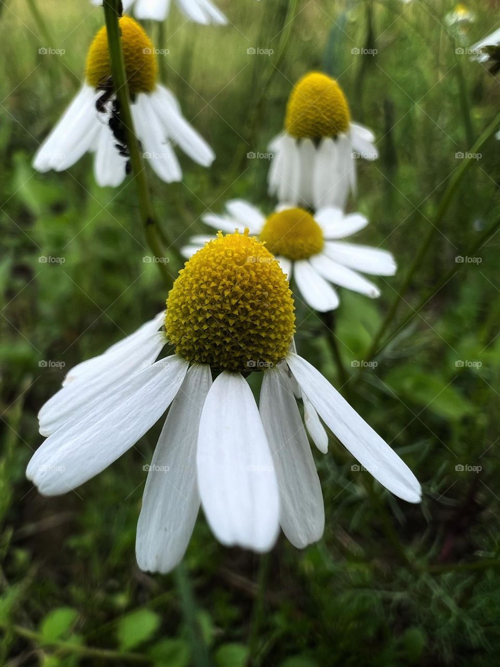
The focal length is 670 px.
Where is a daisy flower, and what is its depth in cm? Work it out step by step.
Pixel: (211, 414)
Endpoints: (42, 409), (381, 438)
Size in the image = √((381 - 42)² + (438 - 409)²) = 340 px
Actual size ≈ 2.2 cm
Depth = focal length × actual size / size in the image = 670 × 2.2 / 340 = 4.3 cm
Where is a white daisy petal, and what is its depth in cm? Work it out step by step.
Pixel: (173, 481)
Endpoints: (155, 571), (195, 367)
Size in the image = √((195 - 155)² + (571 - 367)²) = 208 px
Actual size ≈ 1.3 cm
Depth = focal length × actual size / size in the image = 670 × 1.3 / 208 = 4.2 cm
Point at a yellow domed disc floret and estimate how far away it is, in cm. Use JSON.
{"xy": [231, 307], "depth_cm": 4.4}
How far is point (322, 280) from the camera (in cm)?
6.3
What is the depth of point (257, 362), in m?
0.044
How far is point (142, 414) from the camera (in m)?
0.043
